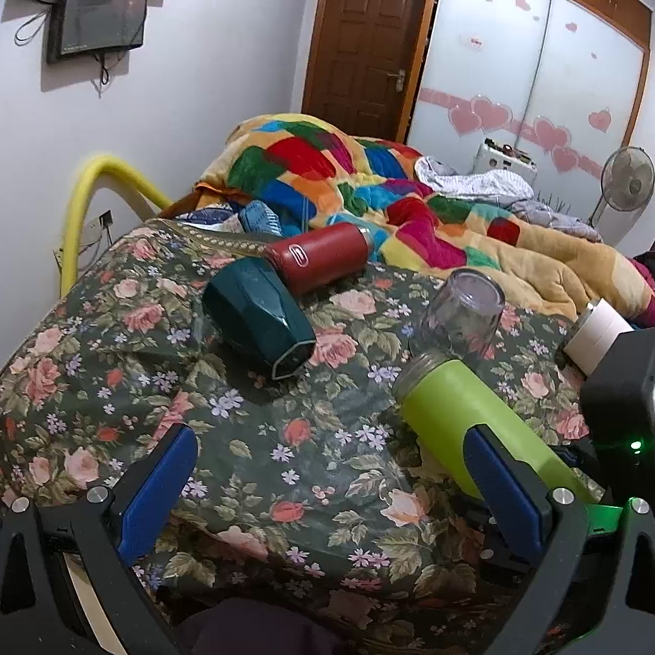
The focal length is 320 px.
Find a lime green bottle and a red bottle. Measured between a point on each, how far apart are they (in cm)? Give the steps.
Lime green bottle: at (440, 396), depth: about 20.2 cm
Red bottle: at (310, 260), depth: about 30.6 cm
Gap across the image: about 14.7 cm
Depth gap = 30.6 - 20.2 = 10.4 cm
Straight-line distance = sqrt(gap across the image^2 + depth gap^2) = sqrt(14.7^2 + 10.4^2) = 18.0 cm
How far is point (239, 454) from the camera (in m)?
0.218
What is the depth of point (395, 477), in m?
0.217
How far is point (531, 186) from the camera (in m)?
1.461
